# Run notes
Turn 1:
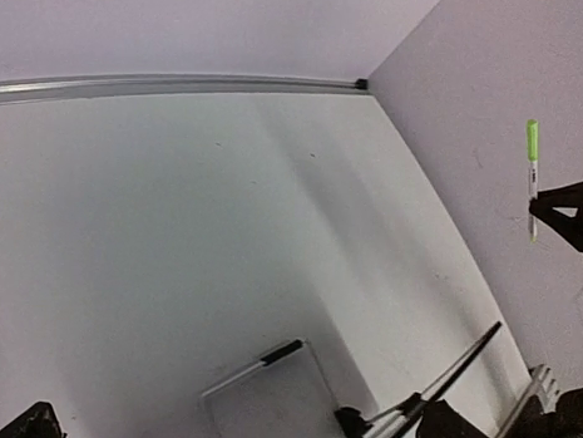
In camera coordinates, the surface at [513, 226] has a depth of 785 millimeters.
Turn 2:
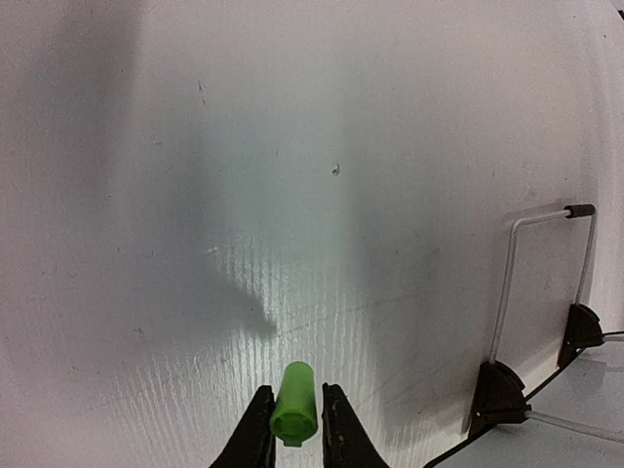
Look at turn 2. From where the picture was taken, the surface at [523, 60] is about 188 millimeters away.
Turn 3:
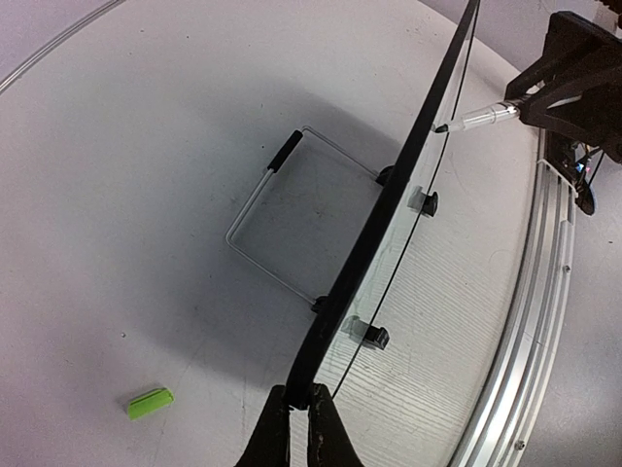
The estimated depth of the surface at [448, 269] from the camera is 333 millimeters.
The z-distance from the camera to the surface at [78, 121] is 309 millimeters.
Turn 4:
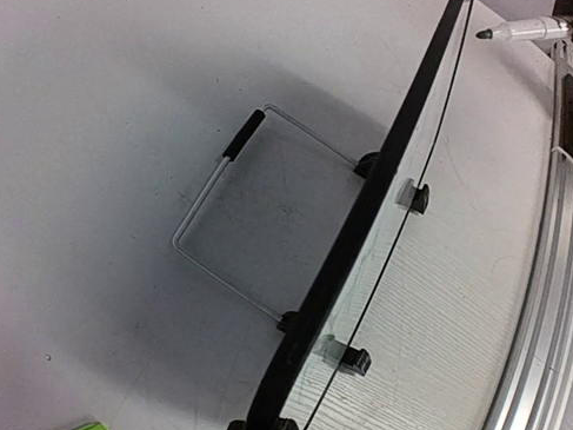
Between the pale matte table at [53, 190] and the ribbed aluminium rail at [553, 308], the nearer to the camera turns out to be the pale matte table.
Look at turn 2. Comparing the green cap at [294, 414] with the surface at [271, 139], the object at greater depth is the surface at [271, 139].
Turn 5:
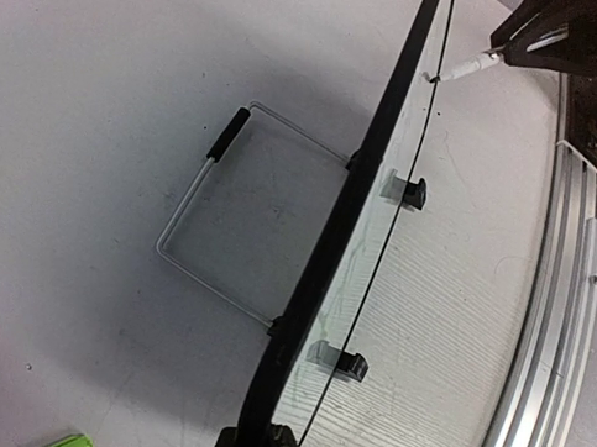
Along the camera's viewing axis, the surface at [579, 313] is 370 millimeters out.
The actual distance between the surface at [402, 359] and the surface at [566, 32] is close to 263 millimeters.
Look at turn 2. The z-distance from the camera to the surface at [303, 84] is 127 millimeters.
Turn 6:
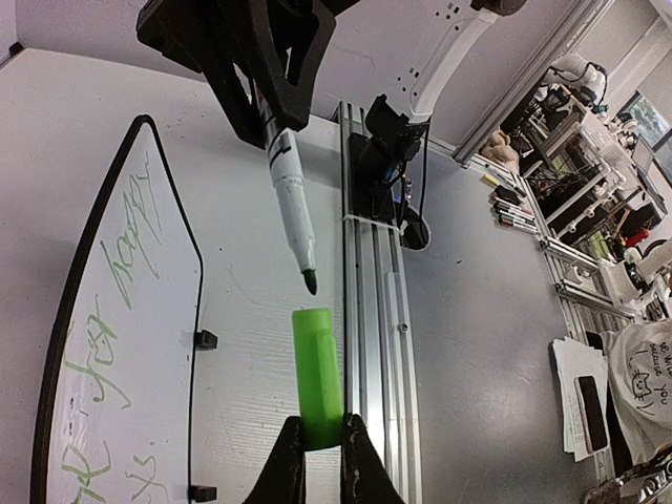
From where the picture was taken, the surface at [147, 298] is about 228 millimeters away.
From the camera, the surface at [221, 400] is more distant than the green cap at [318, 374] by 238 millimeters.
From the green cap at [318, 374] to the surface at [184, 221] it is 267 millimeters.
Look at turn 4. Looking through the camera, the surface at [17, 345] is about 231 millimeters away.
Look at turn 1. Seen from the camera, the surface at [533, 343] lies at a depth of 778 millimeters.
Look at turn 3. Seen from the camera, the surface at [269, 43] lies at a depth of 408 millimeters.
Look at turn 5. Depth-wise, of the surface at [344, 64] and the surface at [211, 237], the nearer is the surface at [211, 237].
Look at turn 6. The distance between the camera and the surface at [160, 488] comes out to 195 millimeters.
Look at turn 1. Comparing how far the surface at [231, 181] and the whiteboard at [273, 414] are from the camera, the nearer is the whiteboard at [273, 414].
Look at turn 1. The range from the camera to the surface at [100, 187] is 450 millimeters.
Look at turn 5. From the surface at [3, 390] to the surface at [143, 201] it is 173 millimeters.
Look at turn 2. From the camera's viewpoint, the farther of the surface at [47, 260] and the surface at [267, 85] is the surface at [267, 85].
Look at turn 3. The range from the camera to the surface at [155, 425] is 224 millimeters.
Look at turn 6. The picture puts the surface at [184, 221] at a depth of 316 millimeters.
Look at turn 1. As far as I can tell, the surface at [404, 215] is 751 millimeters from the camera.
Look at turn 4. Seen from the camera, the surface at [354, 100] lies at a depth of 395 millimeters.
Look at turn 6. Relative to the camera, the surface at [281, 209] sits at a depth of 106 millimeters.
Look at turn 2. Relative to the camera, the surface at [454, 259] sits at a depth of 168 millimeters.
